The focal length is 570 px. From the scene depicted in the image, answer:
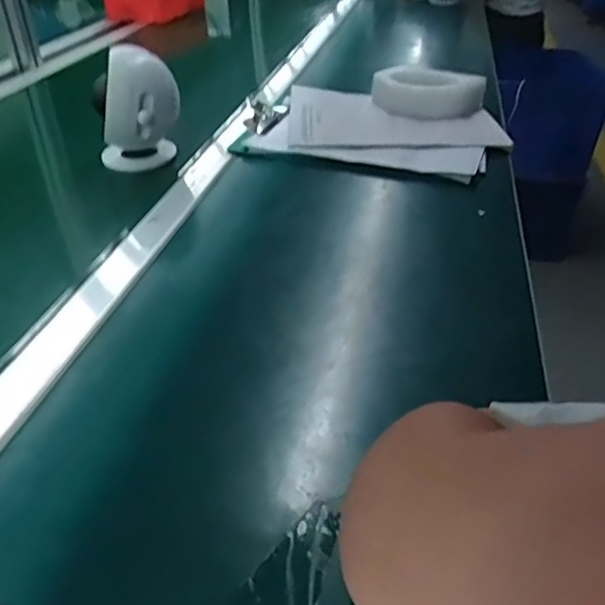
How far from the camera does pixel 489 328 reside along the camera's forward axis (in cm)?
46.7

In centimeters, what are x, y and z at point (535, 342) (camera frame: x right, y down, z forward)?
(18.5, 3.2, 45.4)

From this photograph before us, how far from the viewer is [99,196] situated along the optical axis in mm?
1261

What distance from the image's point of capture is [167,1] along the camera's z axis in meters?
1.434

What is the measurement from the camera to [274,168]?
2.296 ft

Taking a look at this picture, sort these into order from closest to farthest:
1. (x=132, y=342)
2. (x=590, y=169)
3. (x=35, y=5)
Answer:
(x=132, y=342) → (x=35, y=5) → (x=590, y=169)

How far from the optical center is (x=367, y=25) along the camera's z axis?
180.8 centimetres

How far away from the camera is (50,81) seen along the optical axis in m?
1.116

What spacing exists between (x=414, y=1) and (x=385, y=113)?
1.150 m

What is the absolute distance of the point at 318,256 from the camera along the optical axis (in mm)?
578

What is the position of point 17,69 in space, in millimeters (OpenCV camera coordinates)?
(-530, -432, 1060)

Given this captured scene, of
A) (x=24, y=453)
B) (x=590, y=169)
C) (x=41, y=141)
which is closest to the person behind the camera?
(x=24, y=453)

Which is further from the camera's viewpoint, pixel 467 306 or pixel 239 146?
pixel 239 146

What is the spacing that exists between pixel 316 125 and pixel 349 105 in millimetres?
99

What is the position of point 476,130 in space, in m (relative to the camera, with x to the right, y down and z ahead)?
(0.231, -0.229, 0.760)

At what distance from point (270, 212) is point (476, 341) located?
0.275 m

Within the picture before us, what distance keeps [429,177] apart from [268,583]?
506 mm

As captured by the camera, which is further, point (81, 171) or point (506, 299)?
point (81, 171)

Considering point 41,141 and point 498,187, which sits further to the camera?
point 41,141

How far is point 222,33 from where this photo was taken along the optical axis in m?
1.934

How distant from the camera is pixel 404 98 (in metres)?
0.827

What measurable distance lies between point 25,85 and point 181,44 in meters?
0.622

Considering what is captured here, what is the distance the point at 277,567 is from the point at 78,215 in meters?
1.115
